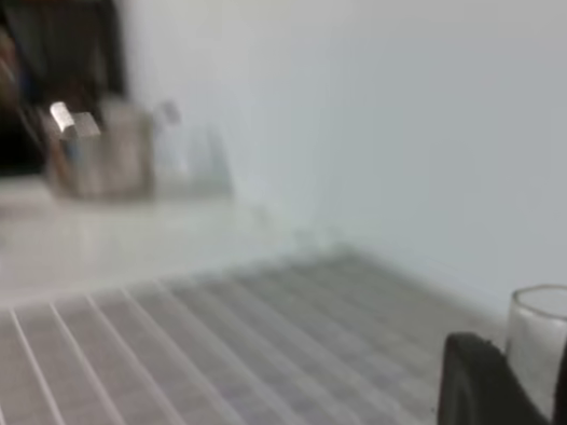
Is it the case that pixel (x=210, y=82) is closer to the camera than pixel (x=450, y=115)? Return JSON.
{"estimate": false}

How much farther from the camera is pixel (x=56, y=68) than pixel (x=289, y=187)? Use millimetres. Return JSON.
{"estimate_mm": 821}

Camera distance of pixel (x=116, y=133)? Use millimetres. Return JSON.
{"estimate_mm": 1157}

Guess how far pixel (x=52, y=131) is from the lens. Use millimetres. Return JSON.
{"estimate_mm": 1153}

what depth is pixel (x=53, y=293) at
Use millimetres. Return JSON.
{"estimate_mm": 730}

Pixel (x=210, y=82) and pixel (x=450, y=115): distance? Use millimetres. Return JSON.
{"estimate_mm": 624}

